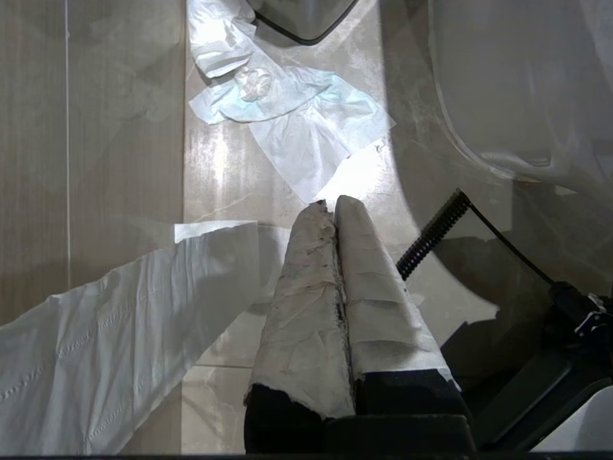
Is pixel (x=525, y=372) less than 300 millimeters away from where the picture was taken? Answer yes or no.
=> No
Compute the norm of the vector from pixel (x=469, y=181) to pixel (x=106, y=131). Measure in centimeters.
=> 46.3 centimeters
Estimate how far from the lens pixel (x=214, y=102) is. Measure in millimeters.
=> 569 millimeters
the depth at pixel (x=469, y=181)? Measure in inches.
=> 23.3 inches
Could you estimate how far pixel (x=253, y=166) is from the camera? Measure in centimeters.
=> 58.3 centimeters
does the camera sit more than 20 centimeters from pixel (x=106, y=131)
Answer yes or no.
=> Yes
